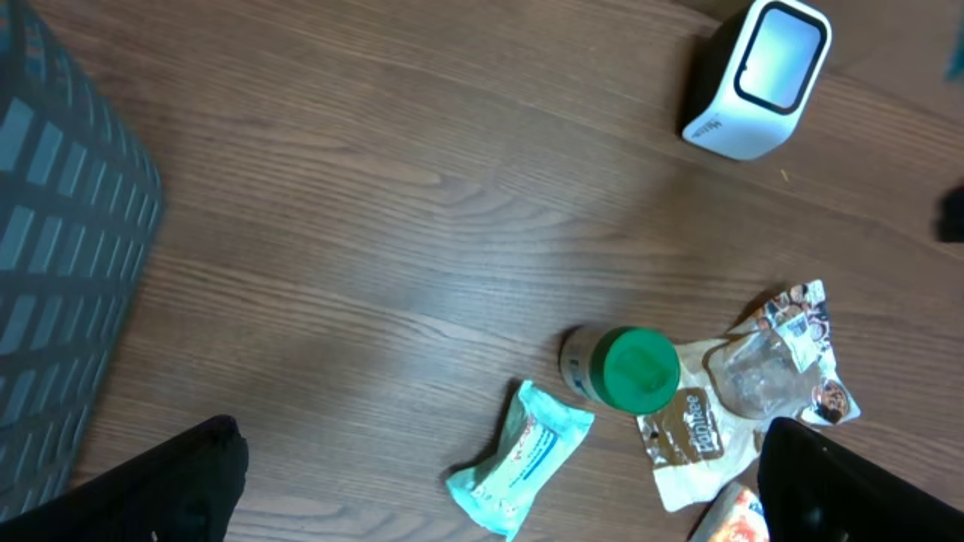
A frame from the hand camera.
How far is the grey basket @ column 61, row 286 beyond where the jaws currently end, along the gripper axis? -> 0.153m
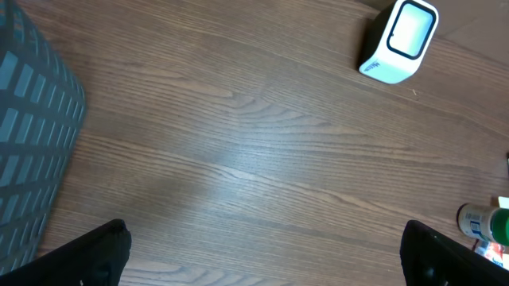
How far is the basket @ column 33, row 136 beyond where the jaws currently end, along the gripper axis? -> 0.140m
